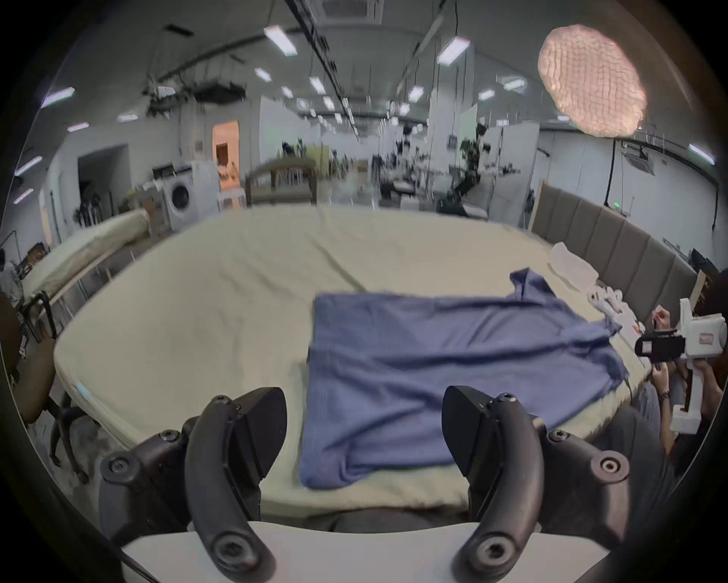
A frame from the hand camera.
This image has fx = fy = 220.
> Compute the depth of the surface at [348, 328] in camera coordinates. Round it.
33cm
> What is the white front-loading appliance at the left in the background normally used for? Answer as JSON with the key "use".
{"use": "washing clothes"}
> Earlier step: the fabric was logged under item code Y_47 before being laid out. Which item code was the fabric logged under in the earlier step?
The fabric was logged under item code Y_47.
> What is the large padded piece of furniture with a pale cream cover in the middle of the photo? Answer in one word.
Bed
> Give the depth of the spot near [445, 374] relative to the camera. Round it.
26cm
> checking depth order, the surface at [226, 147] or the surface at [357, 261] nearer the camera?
the surface at [357, 261]
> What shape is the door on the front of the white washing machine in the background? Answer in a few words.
Round, like a porthole
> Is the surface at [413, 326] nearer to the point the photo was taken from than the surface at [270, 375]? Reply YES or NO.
NO
